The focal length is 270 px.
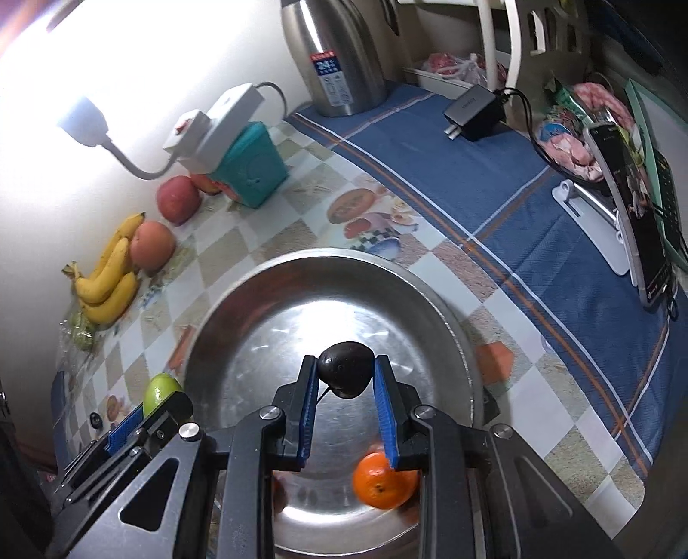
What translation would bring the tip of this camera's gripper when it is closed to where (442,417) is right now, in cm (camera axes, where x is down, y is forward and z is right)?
(0.2, -5.7, 3.0)

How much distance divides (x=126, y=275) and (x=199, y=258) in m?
0.16

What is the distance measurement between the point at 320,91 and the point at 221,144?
0.683ft

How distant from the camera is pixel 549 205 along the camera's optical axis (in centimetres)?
19.1

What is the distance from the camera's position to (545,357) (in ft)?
0.48

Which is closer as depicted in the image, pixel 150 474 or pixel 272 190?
pixel 150 474

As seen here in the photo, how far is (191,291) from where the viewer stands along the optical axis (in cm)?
28.1

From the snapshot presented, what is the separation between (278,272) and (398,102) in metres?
0.34

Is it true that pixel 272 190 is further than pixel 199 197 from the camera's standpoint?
No

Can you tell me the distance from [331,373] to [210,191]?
0.36 metres

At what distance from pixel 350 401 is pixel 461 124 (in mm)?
304

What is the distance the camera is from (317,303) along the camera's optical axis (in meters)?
0.22

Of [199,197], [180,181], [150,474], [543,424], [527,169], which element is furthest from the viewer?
[199,197]

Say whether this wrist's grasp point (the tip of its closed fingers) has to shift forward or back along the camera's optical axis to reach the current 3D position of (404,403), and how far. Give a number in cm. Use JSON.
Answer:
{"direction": "back", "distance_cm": 4.6}

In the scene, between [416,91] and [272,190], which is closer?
[272,190]

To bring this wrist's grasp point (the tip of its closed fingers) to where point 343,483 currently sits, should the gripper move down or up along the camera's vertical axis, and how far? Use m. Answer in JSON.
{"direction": "down", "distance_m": 0.100}

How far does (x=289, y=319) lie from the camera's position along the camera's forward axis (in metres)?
0.22

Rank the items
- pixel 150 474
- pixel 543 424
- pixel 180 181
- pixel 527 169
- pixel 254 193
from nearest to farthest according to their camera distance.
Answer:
pixel 150 474 → pixel 543 424 → pixel 527 169 → pixel 254 193 → pixel 180 181

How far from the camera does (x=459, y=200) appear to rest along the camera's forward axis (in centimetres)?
22.2

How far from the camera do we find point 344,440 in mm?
172

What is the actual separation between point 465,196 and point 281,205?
0.664 feet

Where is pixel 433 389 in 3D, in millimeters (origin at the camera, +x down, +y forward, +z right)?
(64, 165, 62)

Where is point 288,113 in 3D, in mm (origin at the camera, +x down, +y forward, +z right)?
(-341, 400, -101)

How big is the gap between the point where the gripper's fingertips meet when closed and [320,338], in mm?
83

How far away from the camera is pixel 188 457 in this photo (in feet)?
0.17

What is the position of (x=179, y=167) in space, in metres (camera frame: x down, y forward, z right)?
(-0.221, 0.352, -0.282)

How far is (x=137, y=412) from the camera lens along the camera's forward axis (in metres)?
0.13
